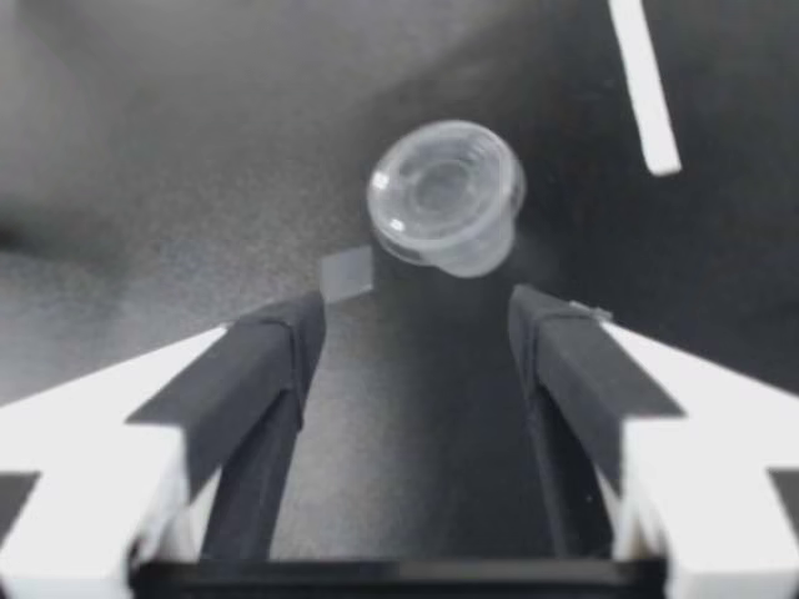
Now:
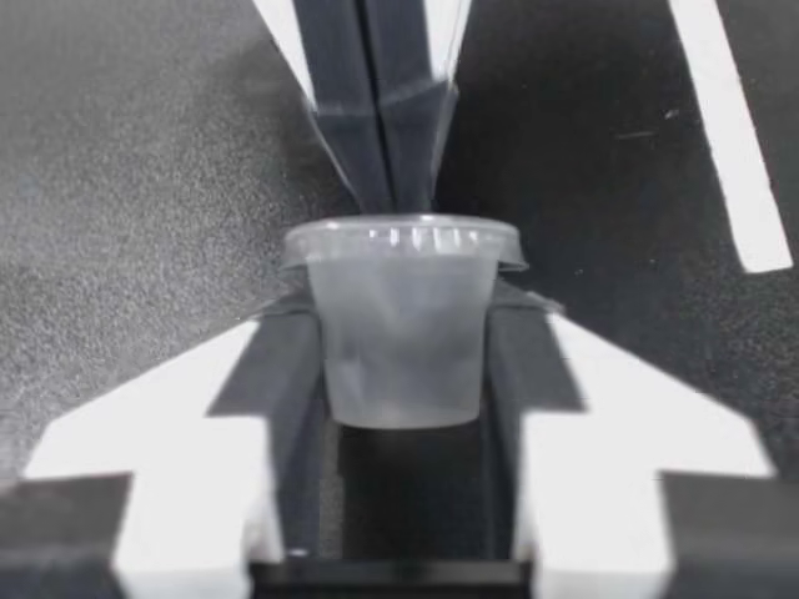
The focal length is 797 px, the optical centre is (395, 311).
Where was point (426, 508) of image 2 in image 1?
[446, 326]
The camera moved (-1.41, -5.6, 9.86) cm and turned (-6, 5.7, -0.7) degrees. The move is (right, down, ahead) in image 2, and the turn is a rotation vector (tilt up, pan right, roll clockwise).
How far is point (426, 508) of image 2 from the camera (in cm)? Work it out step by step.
Match in image 1: (446, 326)
Lens distortion: small
Without the rotation = (446, 326) rotated by (6, -5.7, 0.7) degrees = (367, 242)
Shift in y = 242 − 508 = -266 px
Pixels from centre = 242 − 311 = -69 px
Depth = (focal length × move down − pixels from centre × move ahead) ÷ shift = (797 × (-5.6) − (-69) × 9.86) ÷ (-266) = (-4463.2 − (-680.34)) ÷ (-266) = -3782.86 ÷ (-266) = 14.2 cm
